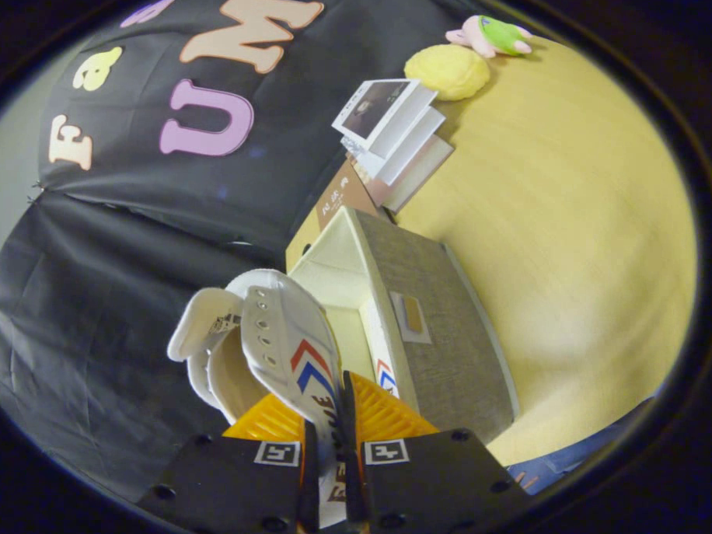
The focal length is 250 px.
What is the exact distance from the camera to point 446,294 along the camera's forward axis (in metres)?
0.242

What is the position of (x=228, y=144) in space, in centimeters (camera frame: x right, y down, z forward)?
(-43.2, -50.4, 72.0)

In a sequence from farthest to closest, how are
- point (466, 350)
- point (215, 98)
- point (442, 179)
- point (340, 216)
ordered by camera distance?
1. point (215, 98)
2. point (442, 179)
3. point (340, 216)
4. point (466, 350)

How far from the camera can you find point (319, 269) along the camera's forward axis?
322 mm

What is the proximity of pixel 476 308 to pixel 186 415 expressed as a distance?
792 millimetres

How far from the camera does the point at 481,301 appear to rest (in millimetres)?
278

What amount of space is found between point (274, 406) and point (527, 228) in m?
0.310

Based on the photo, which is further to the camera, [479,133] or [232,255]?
[232,255]

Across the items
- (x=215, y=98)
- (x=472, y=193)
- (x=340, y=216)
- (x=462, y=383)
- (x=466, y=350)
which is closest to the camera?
(x=462, y=383)

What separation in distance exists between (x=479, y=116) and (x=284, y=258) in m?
0.951

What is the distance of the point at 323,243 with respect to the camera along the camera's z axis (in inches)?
10.97

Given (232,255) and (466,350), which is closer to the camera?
(466,350)

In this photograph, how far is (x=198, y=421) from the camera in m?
0.502

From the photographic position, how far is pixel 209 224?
35.50 inches

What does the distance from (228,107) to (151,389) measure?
3.456ft

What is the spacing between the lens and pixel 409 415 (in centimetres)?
8.9

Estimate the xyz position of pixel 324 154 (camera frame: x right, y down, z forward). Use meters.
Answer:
(-0.104, -0.465, 0.830)

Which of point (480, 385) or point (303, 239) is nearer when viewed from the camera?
point (480, 385)

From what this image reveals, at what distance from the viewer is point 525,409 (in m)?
0.178

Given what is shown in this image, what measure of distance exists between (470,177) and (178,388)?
918 millimetres

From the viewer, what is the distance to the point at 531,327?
215mm

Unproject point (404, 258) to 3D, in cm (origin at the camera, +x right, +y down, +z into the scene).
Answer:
(4.6, -0.9, 23.6)

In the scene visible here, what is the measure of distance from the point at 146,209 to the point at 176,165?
260 millimetres
